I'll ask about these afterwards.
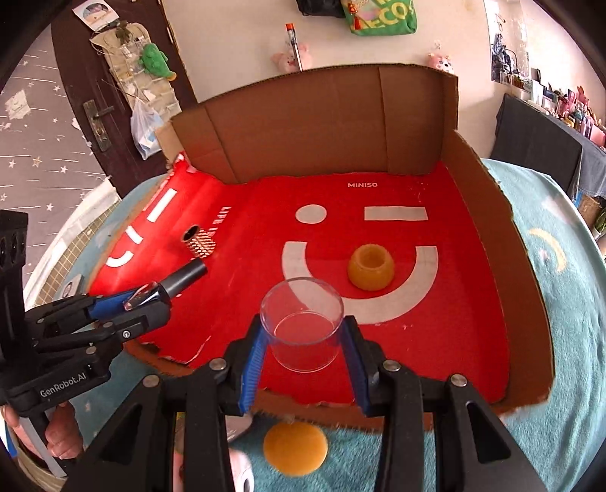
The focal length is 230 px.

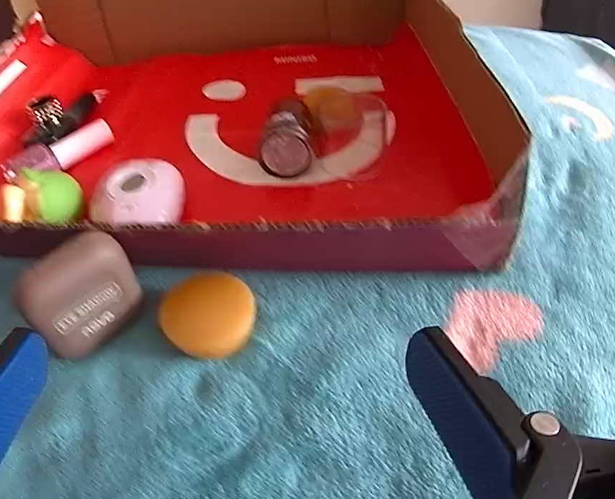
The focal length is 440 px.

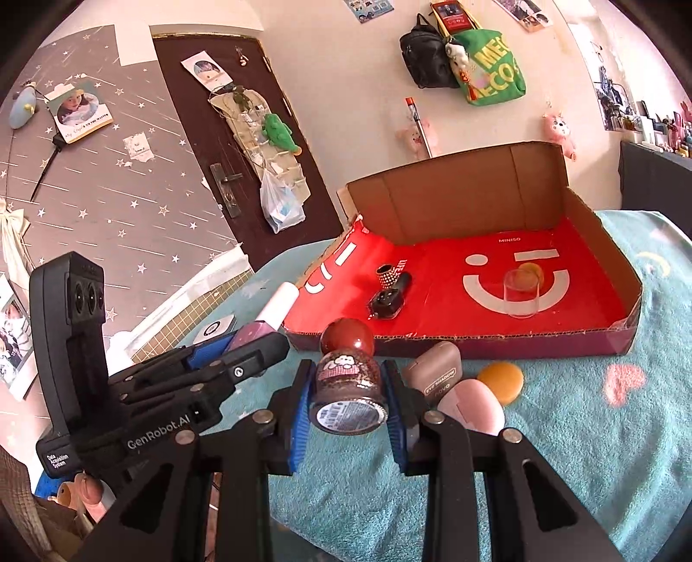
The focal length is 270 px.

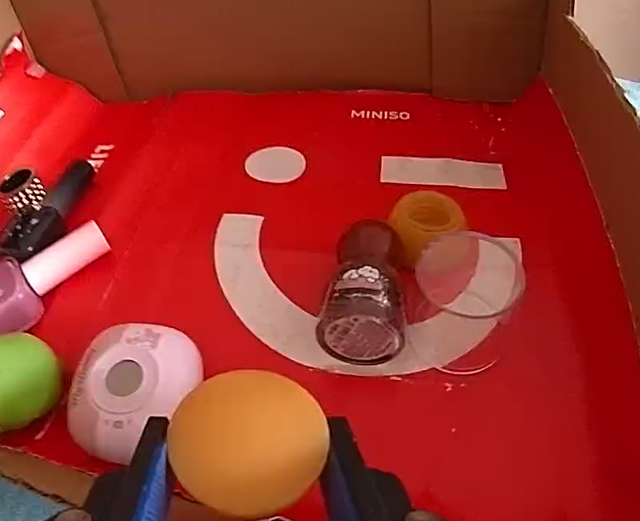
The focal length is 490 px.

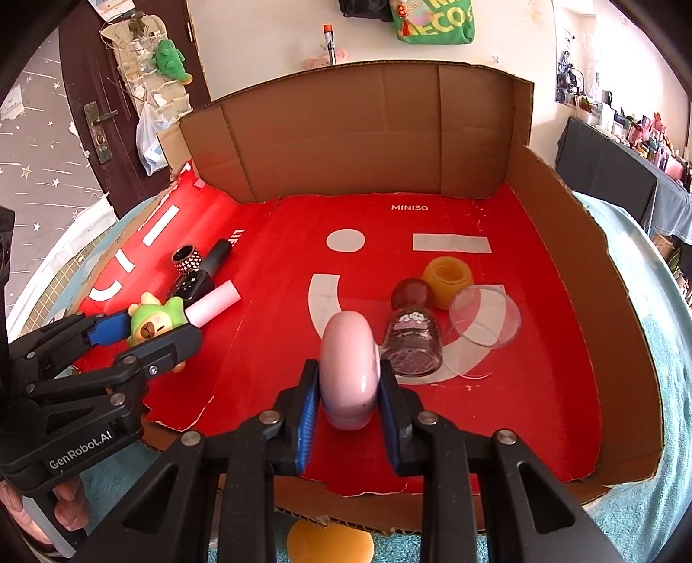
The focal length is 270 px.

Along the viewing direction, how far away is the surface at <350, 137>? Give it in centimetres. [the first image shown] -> Close to 23.5 centimetres.
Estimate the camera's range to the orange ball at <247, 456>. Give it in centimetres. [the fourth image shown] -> I'd say 9.5 centimetres.
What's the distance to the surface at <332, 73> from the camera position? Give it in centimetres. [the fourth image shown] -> I'd say 29.3 centimetres.
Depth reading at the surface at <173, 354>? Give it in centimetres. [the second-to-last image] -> I'd say 15.5 centimetres.
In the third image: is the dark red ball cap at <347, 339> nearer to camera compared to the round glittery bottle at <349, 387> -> no
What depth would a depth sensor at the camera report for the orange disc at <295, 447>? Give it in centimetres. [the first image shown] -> Looks like 10.0 centimetres.
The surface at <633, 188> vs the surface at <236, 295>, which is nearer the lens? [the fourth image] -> The closer one is the surface at <633, 188>.
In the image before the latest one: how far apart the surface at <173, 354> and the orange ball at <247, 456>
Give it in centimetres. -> Close to 6.9 centimetres.
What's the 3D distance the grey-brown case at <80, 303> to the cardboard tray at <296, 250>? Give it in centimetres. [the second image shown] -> Around 8.7 centimetres.
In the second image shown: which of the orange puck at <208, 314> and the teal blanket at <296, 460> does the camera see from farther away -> Farther: the orange puck
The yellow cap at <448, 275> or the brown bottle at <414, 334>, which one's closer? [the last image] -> The brown bottle, I think.
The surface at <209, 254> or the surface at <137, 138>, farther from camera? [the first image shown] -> The farther one is the surface at <137, 138>.
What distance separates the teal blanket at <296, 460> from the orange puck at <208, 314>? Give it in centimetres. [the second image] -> About 6.4 centimetres apart.
